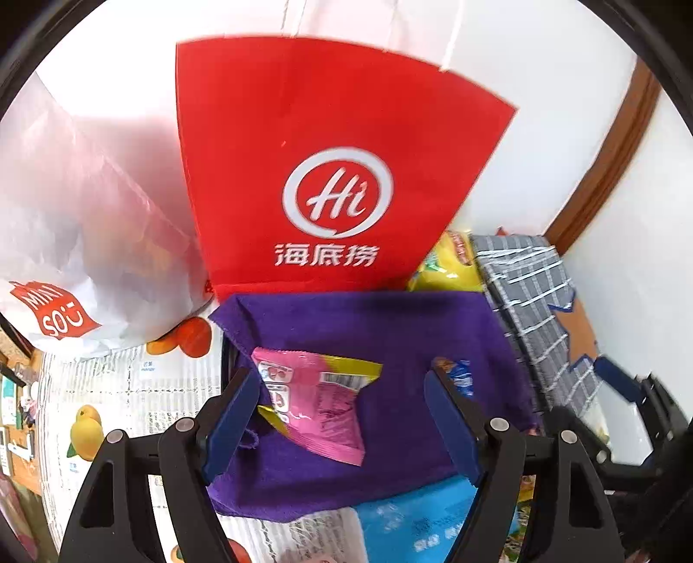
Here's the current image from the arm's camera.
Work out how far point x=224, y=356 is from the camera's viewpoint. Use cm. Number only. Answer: 22.5
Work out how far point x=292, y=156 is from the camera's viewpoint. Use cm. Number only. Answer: 15.4
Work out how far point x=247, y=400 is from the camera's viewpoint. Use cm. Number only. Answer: 9.7
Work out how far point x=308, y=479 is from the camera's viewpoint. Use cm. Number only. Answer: 19.7
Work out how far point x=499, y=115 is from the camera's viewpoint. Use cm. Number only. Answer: 13.4
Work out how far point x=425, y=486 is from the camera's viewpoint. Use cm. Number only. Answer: 17.7
